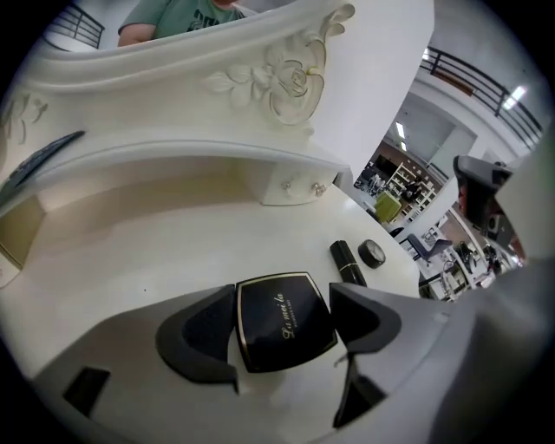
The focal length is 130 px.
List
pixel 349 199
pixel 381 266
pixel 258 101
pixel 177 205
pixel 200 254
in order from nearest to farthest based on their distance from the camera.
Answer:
pixel 200 254
pixel 177 205
pixel 258 101
pixel 381 266
pixel 349 199

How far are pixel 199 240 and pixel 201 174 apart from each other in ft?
0.437

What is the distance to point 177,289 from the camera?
0.083 m

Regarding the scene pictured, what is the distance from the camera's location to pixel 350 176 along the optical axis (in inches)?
24.43

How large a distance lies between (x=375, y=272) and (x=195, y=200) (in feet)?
0.945

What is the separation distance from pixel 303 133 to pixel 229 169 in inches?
7.11

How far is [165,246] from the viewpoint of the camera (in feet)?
0.330

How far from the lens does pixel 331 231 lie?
0.209 meters

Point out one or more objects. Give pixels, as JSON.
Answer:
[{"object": "black compact", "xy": [285, 313]}]

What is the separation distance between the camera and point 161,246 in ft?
0.325

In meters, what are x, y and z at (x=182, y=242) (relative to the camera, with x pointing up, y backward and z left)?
(-0.021, -0.111, 0.096)

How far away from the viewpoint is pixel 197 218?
0.138 meters

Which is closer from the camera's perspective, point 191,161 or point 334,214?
point 191,161

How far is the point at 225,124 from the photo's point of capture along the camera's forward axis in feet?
0.534

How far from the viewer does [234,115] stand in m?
0.165

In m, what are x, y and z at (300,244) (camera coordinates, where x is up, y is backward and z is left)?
(-0.030, -0.165, -0.026)

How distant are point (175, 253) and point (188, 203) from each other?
73 millimetres

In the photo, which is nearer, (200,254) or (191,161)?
(200,254)
